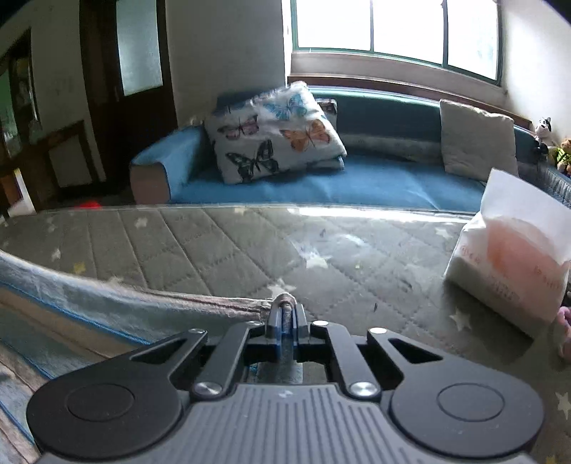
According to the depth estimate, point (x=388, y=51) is 5.6 feet from the camera.
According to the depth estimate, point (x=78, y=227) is 1.1 feet from the camera.
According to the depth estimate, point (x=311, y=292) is 0.7 feet from the camera.
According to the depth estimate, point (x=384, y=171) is 4.1 feet from the camera.
